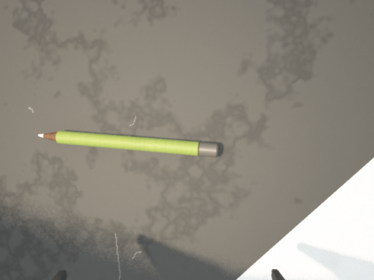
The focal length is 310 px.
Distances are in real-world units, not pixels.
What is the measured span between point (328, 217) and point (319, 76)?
0.276ft

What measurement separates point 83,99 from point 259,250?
0.15m

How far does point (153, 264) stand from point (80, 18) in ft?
0.56

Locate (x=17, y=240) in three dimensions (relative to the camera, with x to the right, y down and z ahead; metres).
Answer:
(-0.123, 0.073, 0.226)

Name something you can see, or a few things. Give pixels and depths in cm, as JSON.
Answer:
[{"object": "pen", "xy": [135, 143], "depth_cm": 19.8}]

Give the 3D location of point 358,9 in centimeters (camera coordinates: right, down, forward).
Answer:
(9.8, -7.4, 18.0)

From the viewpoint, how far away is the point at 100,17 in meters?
0.21

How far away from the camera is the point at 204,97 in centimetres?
19.8

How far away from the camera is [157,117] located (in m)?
0.20

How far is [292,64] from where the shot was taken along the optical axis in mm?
188

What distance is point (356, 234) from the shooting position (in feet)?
0.60

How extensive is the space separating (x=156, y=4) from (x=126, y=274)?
17.9 centimetres

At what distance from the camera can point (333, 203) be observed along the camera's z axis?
0.610 ft

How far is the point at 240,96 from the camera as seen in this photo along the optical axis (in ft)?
0.64

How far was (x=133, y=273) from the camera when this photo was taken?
0.690 feet
